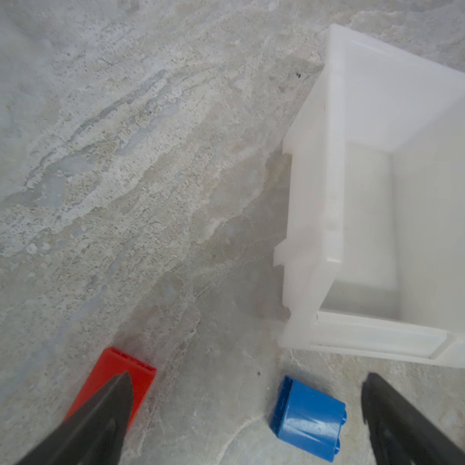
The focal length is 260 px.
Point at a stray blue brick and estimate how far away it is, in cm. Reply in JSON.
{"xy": [310, 417], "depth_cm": 15.7}
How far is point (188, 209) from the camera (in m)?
0.19
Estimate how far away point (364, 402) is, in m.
0.09
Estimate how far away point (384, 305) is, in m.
0.20
